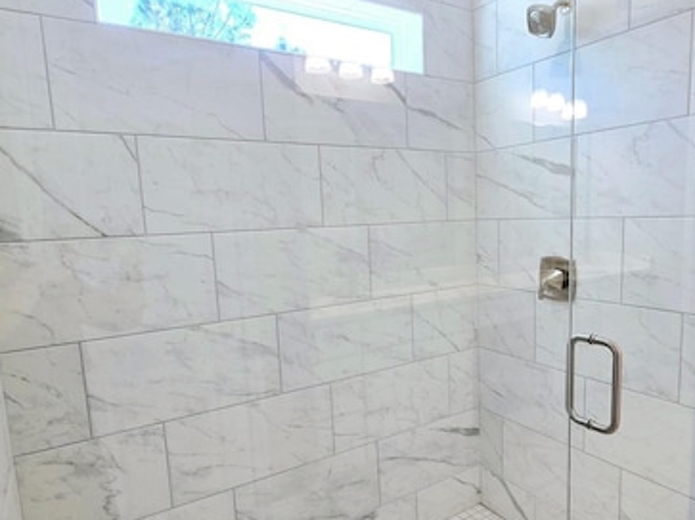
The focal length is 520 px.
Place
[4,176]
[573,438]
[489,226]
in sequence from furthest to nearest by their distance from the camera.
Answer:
1. [489,226]
2. [573,438]
3. [4,176]

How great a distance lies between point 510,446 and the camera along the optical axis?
205 cm

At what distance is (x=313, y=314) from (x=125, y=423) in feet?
2.09

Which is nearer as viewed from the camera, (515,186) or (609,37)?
(609,37)

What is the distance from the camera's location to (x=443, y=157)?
203 cm

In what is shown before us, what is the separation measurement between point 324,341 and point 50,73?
3.55ft

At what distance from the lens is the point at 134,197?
1541mm

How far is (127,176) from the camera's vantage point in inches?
60.3

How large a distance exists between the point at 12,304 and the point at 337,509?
4.03ft

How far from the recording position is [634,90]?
4.95ft

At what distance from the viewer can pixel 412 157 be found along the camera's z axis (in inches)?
77.2

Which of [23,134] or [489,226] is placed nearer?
[23,134]

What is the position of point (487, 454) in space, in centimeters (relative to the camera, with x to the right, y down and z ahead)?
(62, 84, 215)

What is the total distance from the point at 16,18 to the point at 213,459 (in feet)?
4.27

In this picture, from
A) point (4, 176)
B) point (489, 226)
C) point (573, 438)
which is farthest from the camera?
point (489, 226)

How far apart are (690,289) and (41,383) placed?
5.92 ft

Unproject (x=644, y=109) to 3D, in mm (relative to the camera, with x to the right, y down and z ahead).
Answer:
(901, -452, 1480)

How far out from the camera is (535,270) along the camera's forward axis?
73.8 inches

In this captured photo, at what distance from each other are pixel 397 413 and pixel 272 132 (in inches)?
44.7

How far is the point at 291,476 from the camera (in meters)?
1.80

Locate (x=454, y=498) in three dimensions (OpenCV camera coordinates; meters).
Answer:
(0.47, 1.03, 2.15)

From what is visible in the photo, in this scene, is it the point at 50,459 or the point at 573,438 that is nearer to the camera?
the point at 50,459

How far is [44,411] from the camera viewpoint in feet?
4.80
